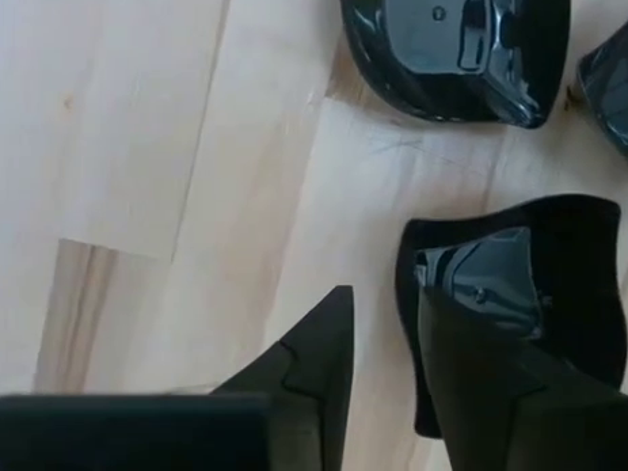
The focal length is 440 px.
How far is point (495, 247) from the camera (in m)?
0.190
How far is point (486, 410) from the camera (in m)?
0.068
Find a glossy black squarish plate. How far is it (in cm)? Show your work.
Location: (457, 42)
Opposite edges: (353, 54), (564, 54)
Apparent size = 564 − 353 = 211 px
Actual size ≈ 8.0 cm
Depth = focal length × actual size ÷ apparent size = 440 × 8.0 ÷ 211 = 16.7 cm
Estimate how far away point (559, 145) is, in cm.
19.4
